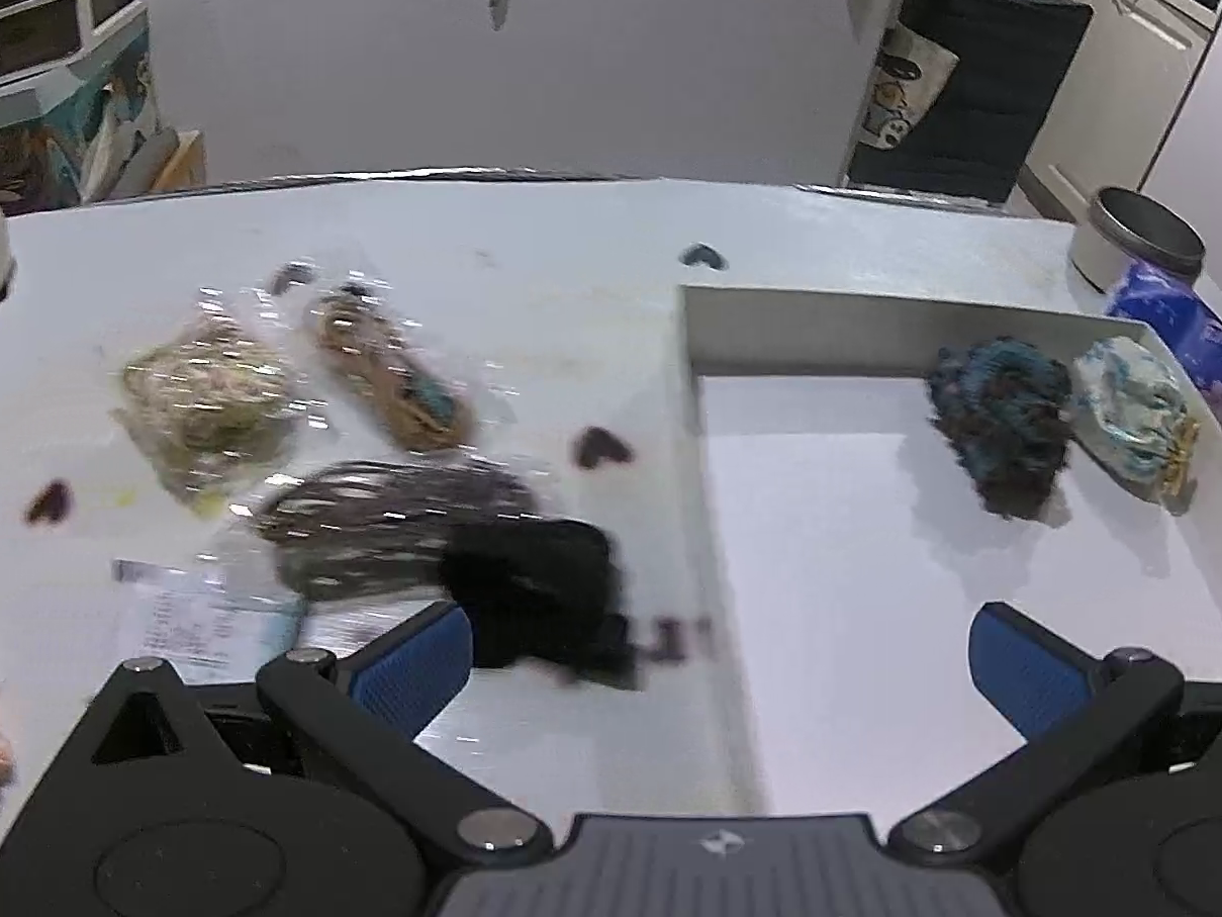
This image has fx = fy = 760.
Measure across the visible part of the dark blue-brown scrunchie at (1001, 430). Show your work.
Physical size ≈ 9.4 cm
Edges: (999, 338), (999, 515)
Size in the image = 515 - 338 = 177 px
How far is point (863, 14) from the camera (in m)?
1.025
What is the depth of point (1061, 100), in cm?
209.1
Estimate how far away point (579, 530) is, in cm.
29.0
